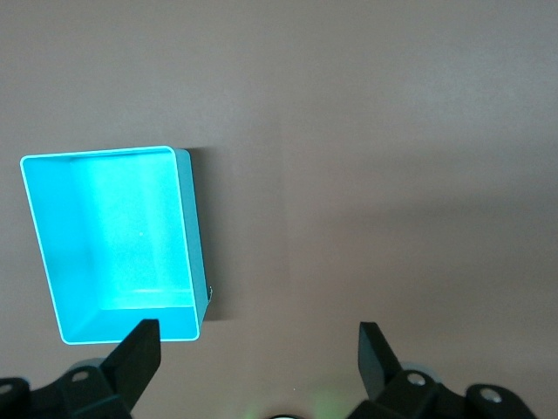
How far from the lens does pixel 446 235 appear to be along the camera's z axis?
0.608m

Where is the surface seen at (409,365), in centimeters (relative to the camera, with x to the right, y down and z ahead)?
(25.3, 30.1, 66.5)

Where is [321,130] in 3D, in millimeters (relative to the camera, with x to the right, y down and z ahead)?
(67, -141, 576)

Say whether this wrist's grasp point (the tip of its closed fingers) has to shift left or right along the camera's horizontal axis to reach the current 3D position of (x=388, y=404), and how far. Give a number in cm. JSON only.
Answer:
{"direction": "right", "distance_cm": 3.9}

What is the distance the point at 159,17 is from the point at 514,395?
638mm

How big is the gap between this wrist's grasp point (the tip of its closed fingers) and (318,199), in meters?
0.453

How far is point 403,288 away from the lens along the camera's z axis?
634 mm

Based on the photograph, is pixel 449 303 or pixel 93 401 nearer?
pixel 93 401

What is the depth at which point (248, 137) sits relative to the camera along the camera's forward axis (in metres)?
0.582

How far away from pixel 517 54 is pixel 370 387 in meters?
0.625

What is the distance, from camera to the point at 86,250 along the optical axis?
24.91 inches

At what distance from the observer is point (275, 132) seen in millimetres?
579

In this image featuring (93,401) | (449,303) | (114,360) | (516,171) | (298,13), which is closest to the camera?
(93,401)

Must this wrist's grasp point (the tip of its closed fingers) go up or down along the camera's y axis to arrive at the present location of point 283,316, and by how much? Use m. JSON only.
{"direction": "down", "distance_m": 0.137}

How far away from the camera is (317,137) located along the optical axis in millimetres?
578

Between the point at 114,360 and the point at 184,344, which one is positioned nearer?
the point at 114,360

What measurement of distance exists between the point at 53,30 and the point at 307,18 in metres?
0.418

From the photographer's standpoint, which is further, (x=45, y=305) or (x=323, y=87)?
(x=45, y=305)

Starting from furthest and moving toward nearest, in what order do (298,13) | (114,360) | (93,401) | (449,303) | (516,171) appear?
1. (449,303)
2. (516,171)
3. (298,13)
4. (114,360)
5. (93,401)

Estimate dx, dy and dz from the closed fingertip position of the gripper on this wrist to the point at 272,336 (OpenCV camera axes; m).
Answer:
(-0.008, 0.181, 0.501)

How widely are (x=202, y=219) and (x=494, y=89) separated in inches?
21.42

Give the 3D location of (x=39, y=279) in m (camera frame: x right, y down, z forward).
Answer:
(-0.473, 0.130, 0.654)

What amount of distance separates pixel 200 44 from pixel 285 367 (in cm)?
61.7

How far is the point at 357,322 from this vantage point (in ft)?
2.140

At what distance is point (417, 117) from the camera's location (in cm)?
56.6

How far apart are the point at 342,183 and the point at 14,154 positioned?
1.932 feet

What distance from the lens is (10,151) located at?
1.970ft
